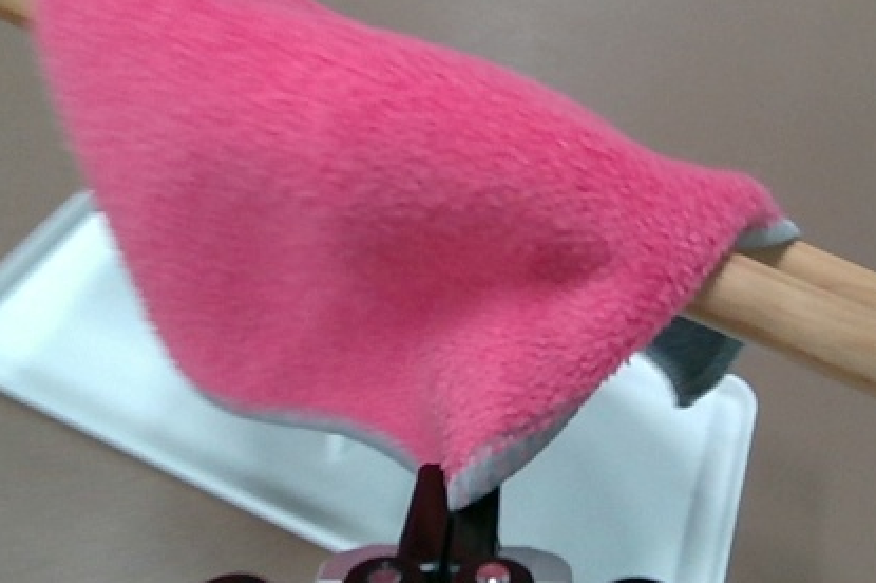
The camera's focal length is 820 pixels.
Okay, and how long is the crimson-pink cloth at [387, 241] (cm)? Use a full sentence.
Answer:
At its longest, the crimson-pink cloth at [387, 241] measures roughly 11.1 centimetres.
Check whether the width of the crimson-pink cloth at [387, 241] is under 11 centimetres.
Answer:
Yes
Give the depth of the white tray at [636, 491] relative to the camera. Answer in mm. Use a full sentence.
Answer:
The camera sees the white tray at [636, 491] at a depth of 253 millimetres.
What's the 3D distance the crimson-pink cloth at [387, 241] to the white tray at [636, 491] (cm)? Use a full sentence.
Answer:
As the crow flies, the crimson-pink cloth at [387, 241] to the white tray at [636, 491] is 15.2 centimetres.
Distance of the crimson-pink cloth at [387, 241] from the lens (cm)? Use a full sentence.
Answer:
The z-distance from the camera to the crimson-pink cloth at [387, 241] is 14.0 centimetres.
